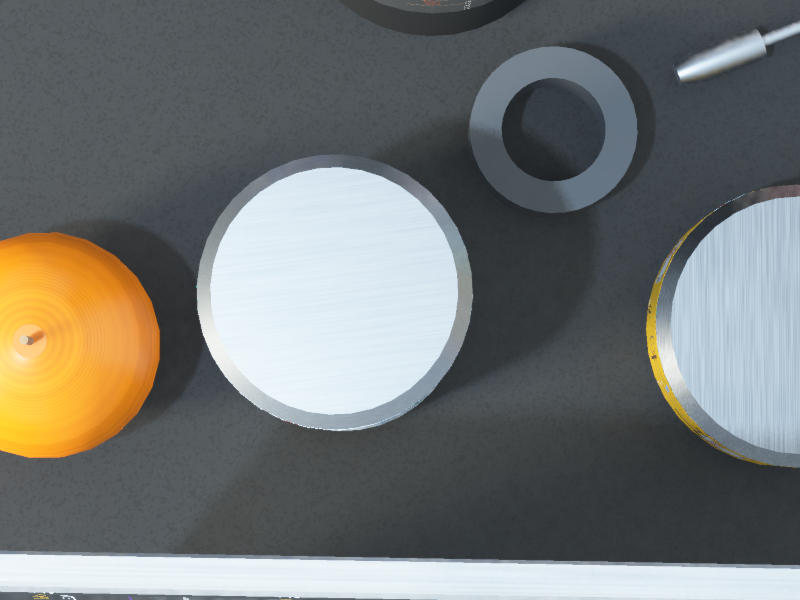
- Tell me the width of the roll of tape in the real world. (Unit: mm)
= 53
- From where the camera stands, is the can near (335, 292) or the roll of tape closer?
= can
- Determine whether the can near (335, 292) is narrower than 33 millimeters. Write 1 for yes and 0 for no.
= 0
